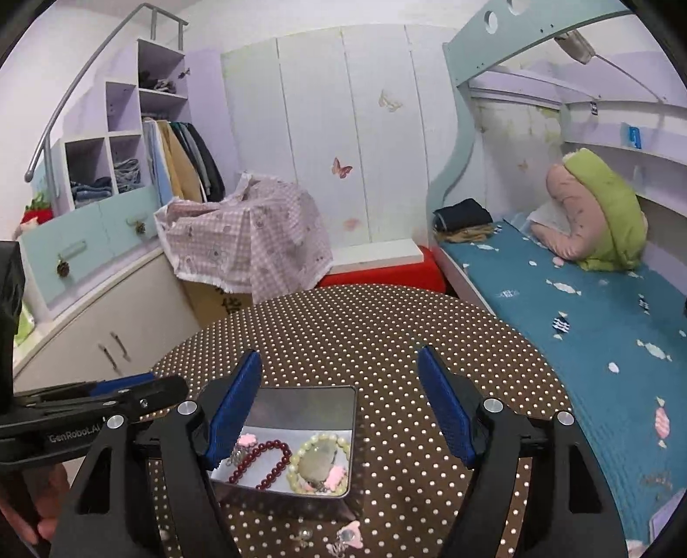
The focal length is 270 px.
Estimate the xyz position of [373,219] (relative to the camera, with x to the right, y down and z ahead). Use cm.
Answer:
(19.0, -37.3, 167.4)

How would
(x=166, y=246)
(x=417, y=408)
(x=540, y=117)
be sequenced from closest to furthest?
(x=417, y=408), (x=166, y=246), (x=540, y=117)

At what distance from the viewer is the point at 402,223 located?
1.678 m

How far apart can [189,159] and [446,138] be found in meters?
1.489

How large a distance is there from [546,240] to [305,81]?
5.403ft

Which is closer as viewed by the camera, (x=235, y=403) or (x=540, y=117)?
(x=235, y=403)

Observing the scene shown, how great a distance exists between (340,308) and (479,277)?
2.748 ft

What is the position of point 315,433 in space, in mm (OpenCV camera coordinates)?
(-26, 148, 228)

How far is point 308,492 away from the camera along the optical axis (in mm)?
169

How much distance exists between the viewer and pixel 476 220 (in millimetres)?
1360

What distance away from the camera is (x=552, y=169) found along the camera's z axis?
3.545 feet

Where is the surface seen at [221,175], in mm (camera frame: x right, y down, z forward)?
(-747, -644, 1466)

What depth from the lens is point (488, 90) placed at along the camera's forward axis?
120.2 centimetres

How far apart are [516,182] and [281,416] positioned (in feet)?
6.305

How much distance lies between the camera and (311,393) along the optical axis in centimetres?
20.6

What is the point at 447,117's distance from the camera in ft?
4.470

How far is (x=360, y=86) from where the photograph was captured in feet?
4.311

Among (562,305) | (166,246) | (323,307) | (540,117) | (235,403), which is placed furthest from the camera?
(540,117)

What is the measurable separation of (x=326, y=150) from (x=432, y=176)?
66.8 cm

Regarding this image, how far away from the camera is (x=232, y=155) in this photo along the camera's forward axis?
1437mm

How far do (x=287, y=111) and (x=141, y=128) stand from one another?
2.809ft

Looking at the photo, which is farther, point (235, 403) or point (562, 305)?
point (562, 305)
